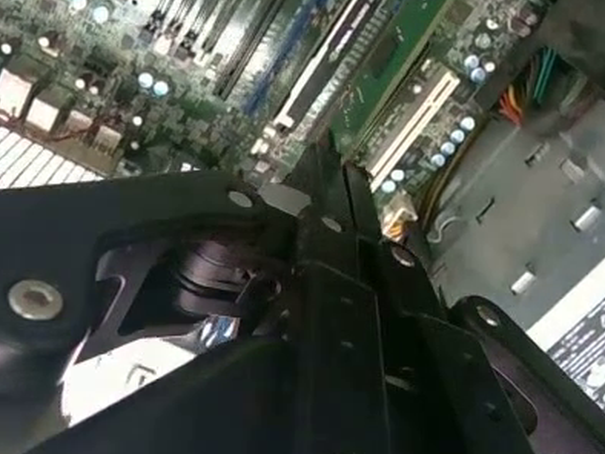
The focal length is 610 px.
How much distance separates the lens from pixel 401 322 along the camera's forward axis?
4.32 inches

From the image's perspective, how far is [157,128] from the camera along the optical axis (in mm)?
358

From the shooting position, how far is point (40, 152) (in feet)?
1.048

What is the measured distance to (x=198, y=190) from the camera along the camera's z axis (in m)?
0.111

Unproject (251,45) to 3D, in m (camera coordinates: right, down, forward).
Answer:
(-0.028, -0.100, 0.331)

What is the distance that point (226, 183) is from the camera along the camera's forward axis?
119 millimetres

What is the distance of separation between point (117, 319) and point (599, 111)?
0.246 metres

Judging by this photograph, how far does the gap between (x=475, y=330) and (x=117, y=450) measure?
77mm

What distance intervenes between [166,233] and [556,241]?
20.6 centimetres

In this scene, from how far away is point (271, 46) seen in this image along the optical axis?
332 mm

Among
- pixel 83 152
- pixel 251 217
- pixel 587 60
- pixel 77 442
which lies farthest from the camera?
pixel 83 152

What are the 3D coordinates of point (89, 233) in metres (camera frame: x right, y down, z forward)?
(-0.031, 0.001, 0.088)

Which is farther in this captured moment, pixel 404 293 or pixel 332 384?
pixel 404 293

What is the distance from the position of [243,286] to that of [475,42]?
0.264 meters

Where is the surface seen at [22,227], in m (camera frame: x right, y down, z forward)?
(-0.038, 0.000, 0.082)

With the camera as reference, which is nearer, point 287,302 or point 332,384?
point 332,384

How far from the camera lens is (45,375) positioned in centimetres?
7.1

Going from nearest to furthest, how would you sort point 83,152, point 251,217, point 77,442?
1. point 77,442
2. point 251,217
3. point 83,152

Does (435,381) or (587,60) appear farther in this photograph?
(587,60)

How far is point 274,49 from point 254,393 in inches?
11.02

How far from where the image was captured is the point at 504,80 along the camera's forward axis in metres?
0.323

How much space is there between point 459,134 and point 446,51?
4.8 centimetres

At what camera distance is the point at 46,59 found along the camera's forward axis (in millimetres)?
337
